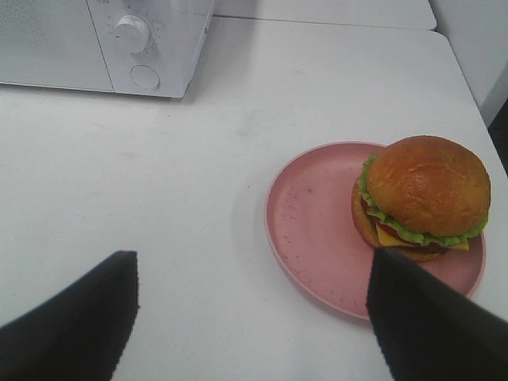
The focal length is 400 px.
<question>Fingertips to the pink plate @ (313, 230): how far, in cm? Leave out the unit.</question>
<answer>29.6</answer>
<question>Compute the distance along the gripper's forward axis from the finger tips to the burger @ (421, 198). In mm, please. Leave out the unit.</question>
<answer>208</answer>
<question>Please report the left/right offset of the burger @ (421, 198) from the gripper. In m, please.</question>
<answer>0.148 to the right</answer>
